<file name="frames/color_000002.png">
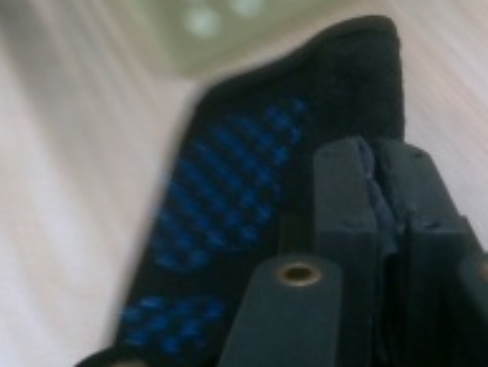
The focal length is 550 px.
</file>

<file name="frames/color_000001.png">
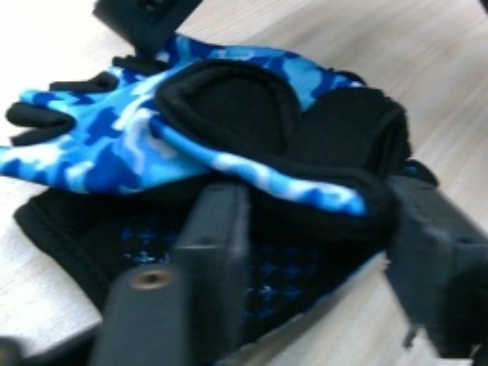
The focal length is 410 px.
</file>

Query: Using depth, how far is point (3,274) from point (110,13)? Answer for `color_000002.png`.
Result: ~9.7 centimeters
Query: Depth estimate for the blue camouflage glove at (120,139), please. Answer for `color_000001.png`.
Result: ~10.8 centimeters
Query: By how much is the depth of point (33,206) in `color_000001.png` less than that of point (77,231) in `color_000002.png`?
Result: 4.5 centimeters
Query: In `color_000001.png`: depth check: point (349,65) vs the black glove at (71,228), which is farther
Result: point (349,65)
